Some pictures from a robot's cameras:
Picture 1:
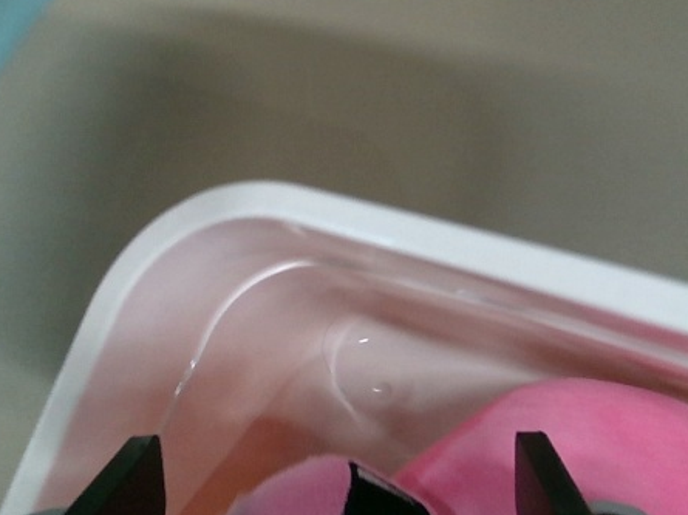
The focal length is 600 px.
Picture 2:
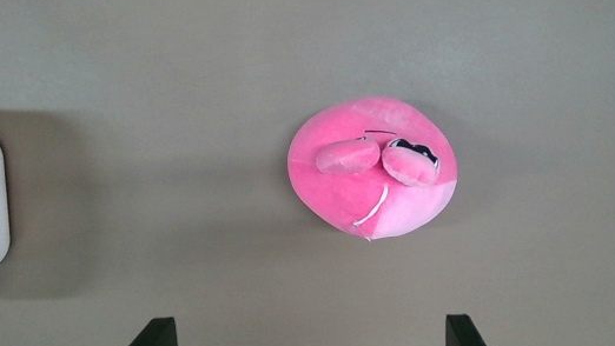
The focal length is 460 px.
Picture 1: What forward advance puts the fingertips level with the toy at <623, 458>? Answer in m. 0.02 meters.
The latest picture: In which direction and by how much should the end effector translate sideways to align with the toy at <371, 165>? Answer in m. Right by 0.04 meters.
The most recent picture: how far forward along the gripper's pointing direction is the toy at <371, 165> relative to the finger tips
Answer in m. 0.26 meters.
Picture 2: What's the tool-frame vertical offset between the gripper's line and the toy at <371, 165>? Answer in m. Up by 0.02 meters.
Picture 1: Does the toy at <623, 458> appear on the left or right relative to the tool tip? Right.
